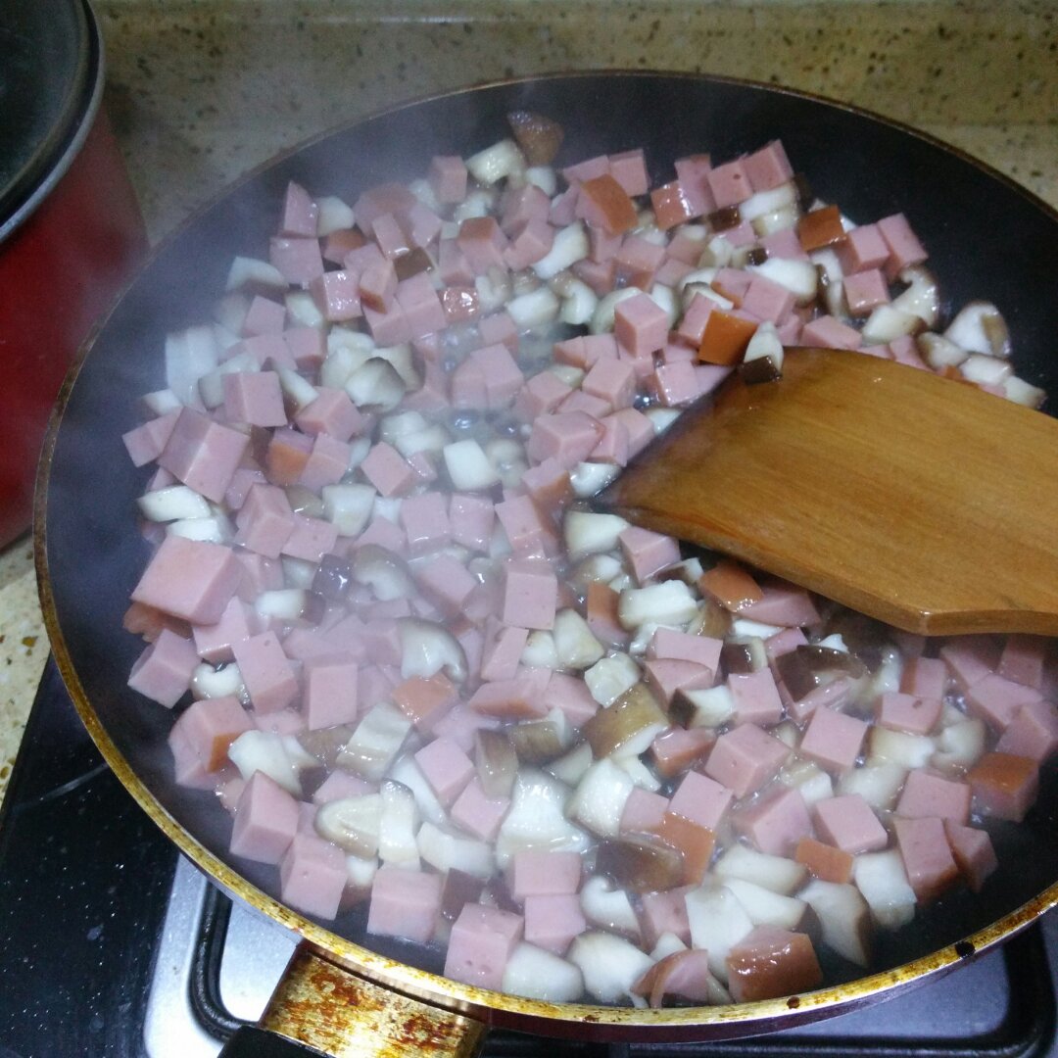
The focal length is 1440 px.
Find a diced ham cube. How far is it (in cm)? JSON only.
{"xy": [189, 580], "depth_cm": 28.7}
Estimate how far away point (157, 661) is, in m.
0.286
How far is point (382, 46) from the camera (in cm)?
34.9
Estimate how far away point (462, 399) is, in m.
0.330
